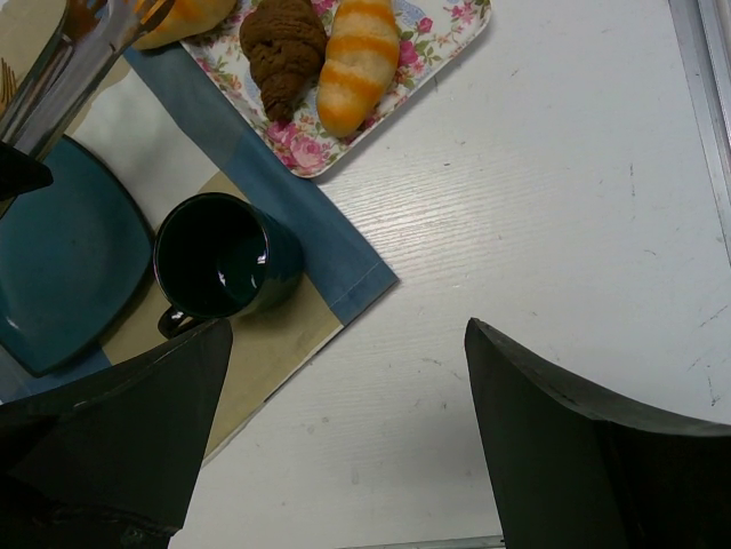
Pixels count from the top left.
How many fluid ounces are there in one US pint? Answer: 16 fluid ounces
How far away does the point at [306, 25] sit from the point where this was shot? Tell me briefly. Answer: The point at [306, 25] sits about 0.348 m away.
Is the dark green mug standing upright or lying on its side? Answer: Standing upright
Depth to the blue-and-beige striped placemat near [337, 257], please. Tell me briefly. Answer: It's roughly 0.372 m from the lens.
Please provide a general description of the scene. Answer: A white, slightly scuffed table is seen from above, with a dark green mug and a teal plate on a cloth of blue, beige and white. A floral tray at the top holds pastries, including a dark brown one, and metal utensils are visible at the upper left. Two dark gripper fingers extend into the lower part of the view.
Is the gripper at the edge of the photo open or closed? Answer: Open
